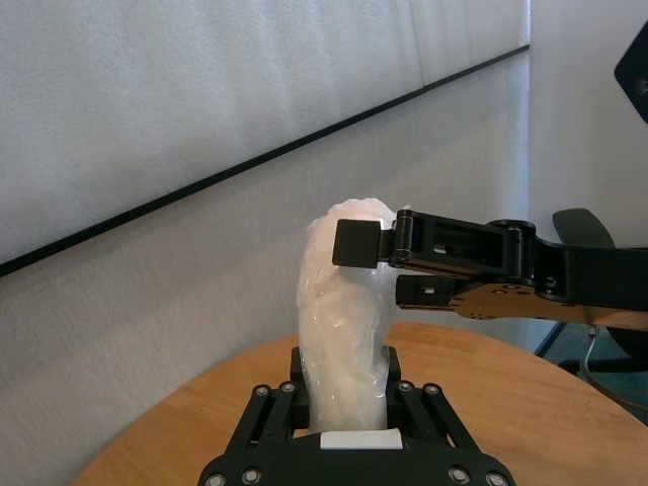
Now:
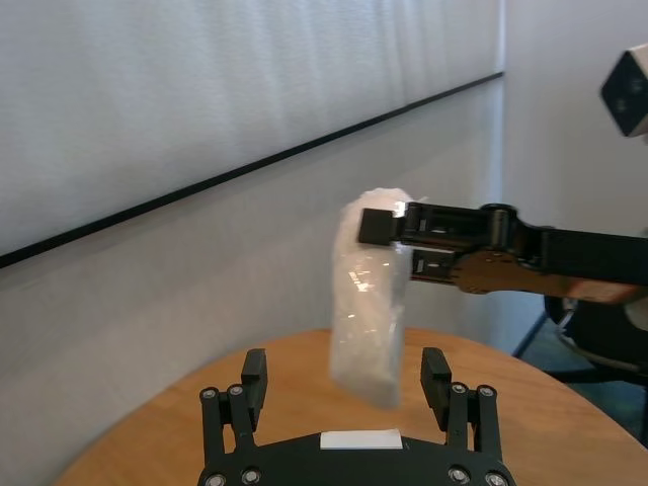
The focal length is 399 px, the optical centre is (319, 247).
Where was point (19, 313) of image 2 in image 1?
[27, 318]
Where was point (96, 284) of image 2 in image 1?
[103, 286]
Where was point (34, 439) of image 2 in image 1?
[50, 441]
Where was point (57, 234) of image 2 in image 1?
[59, 238]
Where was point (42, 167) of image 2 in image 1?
[39, 171]
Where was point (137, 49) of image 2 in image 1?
[131, 42]
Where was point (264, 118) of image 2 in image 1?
[270, 109]
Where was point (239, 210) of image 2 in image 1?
[247, 205]
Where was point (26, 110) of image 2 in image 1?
[20, 113]
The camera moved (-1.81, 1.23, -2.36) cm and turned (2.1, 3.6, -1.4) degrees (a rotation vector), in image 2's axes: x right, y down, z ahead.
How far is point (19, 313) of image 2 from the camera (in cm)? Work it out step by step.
In image 1: (27, 318)
Lens distortion: small
Without the rotation = (27, 318) rotated by (-2.1, -3.6, 1.4) degrees = (-18, 329)
Parallax in x = -18 - 19 = -37 px
Pixels from centre = -18 - 319 = -337 px
Depth = (focal length · move right - pixels from centre · move ahead) / parallax = (399 · (-1.81) - (-337) · (-2.36)) / (-37) = (-722.19 - 795.32) / (-37) = -1517.51 / (-37) = 41.0 cm
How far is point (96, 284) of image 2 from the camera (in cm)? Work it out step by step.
In image 1: (103, 286)
Lens distortion: small
Without the rotation = (103, 286) rotated by (-2.1, -3.6, 1.4) degrees = (67, 297)
Parallax in x = 67 - 96 = -29 px
Pixels from centre = 67 - 319 = -252 px
Depth = (focal length · move right - pixels from centre · move ahead) / parallax = (399 · (-1.81) - (-252) · (-2.36)) / (-29) = (-722.19 - 594.72) / (-29) = -1316.91 / (-29) = 45.4 cm
